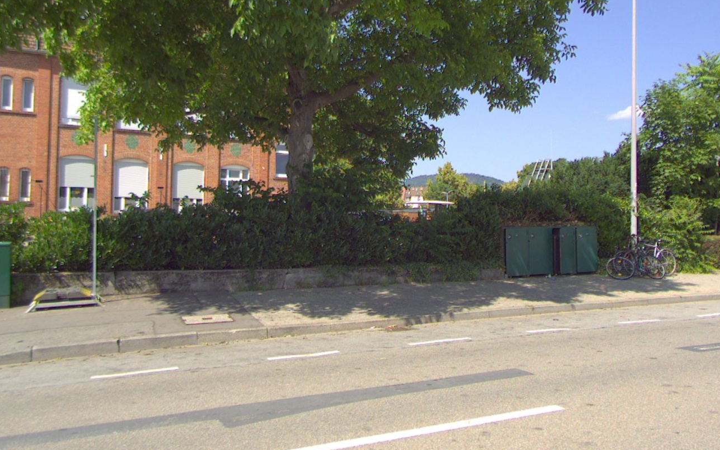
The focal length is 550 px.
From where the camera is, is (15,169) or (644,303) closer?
(644,303)

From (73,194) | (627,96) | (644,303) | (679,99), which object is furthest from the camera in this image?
(73,194)

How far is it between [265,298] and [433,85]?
537cm

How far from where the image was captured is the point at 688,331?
7807 mm

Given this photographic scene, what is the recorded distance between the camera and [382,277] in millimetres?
12269

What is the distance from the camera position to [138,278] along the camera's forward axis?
33.3 feet

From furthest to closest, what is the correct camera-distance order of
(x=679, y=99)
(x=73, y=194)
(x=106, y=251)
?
(x=73, y=194) > (x=679, y=99) > (x=106, y=251)

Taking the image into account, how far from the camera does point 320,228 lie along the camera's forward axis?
11666 mm

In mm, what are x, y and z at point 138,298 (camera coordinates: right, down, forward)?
(-3926, 1251, 9717)

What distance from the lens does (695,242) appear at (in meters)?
17.0

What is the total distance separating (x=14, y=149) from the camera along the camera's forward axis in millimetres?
26457

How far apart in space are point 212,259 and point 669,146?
1734 cm

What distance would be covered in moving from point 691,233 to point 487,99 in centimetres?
765

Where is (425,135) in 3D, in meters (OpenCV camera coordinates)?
(1.78, -2.36, 15.07)

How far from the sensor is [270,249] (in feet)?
36.8

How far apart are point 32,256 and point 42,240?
0.50 metres

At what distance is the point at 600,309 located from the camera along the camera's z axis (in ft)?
33.1

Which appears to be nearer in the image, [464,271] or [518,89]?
[464,271]

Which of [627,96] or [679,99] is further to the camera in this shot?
[679,99]

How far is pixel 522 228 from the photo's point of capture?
46.8ft

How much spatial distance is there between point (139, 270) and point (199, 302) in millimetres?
1544

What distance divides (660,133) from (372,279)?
1243cm

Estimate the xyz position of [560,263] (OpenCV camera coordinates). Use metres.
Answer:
(5.19, 0.95, 14.59)
